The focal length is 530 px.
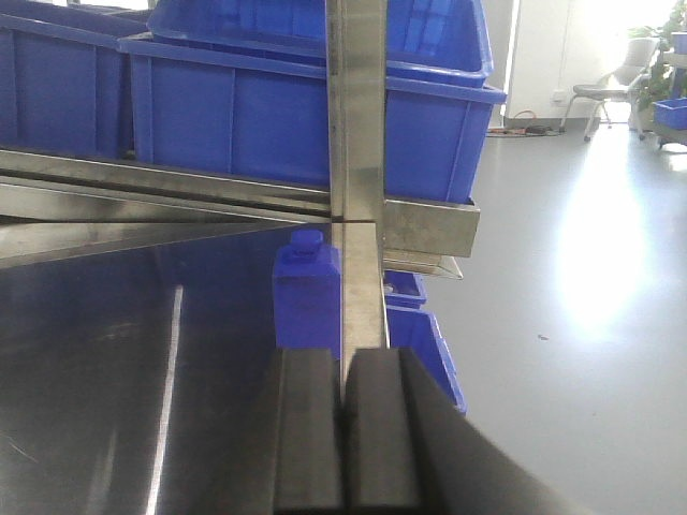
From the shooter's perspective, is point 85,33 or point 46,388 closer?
point 46,388

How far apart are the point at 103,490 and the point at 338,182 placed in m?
0.422

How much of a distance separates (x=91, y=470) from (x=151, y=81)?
0.491 metres

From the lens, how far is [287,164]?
685 millimetres

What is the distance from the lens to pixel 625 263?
2.467 m

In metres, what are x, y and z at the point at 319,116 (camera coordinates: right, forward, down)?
(-0.031, 0.661, -0.156)

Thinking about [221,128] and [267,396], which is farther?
[221,128]

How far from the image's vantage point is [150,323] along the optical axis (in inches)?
16.68

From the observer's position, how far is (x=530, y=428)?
1457mm

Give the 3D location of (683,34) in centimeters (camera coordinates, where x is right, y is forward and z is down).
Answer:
(179.0, 280.8, -109.0)

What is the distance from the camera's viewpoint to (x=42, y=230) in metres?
0.614

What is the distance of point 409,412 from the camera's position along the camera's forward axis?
0.308 ft

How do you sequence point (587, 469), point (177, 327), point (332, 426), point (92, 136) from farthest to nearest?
point (587, 469), point (92, 136), point (177, 327), point (332, 426)

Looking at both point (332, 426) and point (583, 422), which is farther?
point (583, 422)

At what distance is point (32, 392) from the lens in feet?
1.126

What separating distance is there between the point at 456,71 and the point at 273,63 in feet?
0.730

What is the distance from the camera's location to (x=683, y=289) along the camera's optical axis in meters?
2.221

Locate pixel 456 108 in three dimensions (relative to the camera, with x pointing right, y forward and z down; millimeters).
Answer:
(139, 653, -163)

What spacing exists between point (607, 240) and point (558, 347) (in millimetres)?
1141

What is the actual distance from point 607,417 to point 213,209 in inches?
52.89

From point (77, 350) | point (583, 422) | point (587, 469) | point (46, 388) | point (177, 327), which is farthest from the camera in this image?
point (583, 422)

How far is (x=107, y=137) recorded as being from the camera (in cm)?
72.9

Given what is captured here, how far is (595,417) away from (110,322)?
4.781 feet
